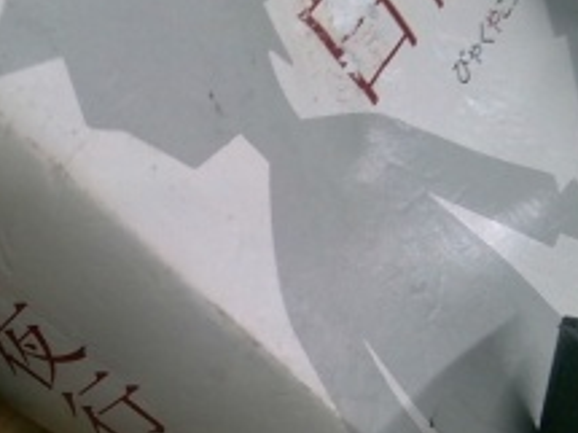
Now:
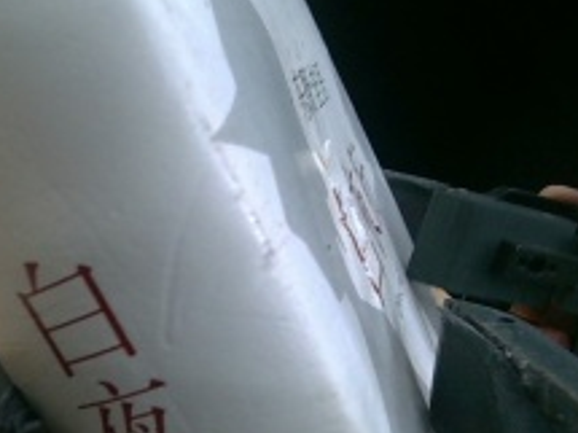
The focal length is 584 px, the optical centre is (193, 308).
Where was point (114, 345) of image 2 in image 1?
moved
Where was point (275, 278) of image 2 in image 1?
moved
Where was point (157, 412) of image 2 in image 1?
moved
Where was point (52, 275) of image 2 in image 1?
moved
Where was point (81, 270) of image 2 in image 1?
moved
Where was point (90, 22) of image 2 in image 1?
out of view
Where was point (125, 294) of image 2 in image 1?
moved
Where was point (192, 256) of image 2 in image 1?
moved
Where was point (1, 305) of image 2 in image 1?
moved
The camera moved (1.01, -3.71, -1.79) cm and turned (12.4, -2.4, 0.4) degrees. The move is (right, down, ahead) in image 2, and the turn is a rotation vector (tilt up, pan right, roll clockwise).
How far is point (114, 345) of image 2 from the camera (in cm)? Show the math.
Match in image 1: it moved, so can't triangulate
Depth by eye ~ 6.6 cm
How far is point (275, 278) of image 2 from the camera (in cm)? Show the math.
Match in image 1: it moved, so can't triangulate
Depth by eye ~ 6.3 cm
